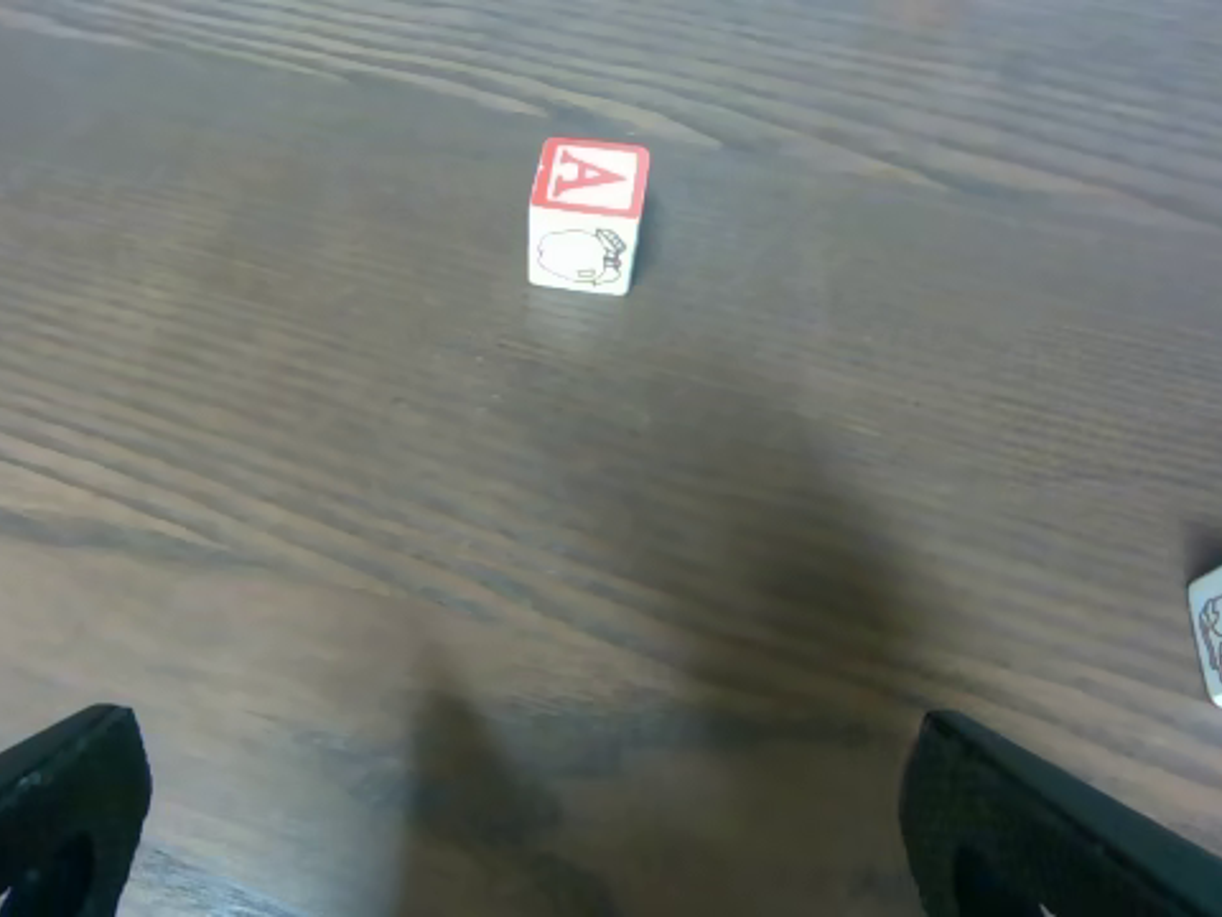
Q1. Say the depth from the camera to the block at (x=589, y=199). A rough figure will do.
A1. 9 in

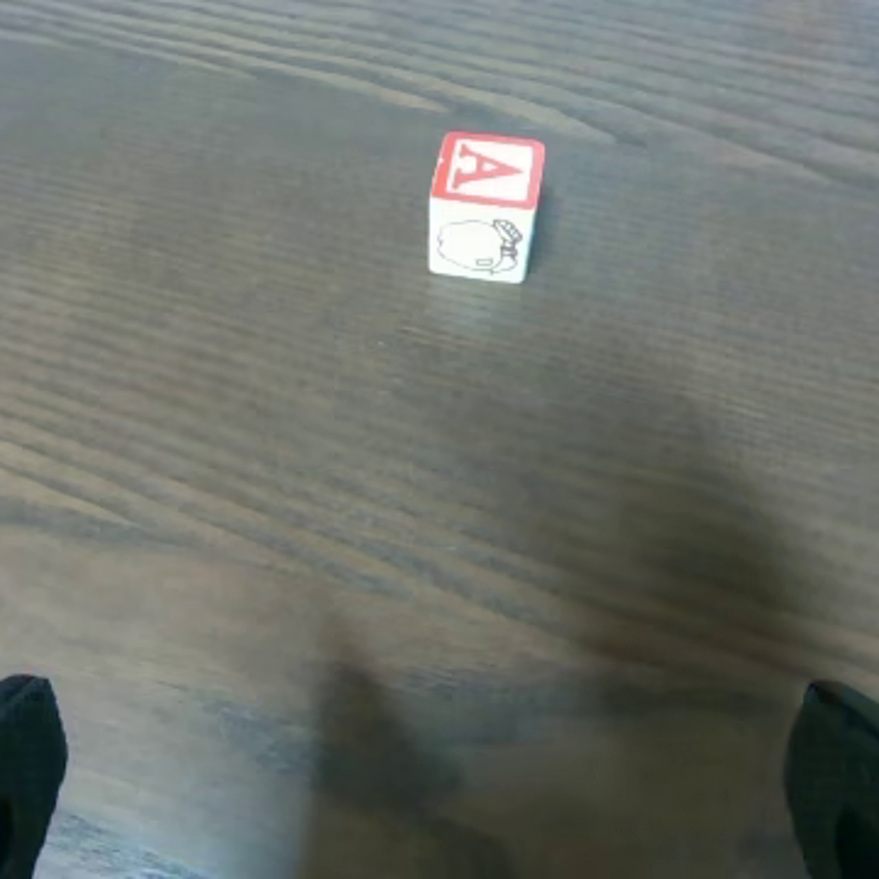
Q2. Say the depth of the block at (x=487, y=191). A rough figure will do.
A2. 9 in

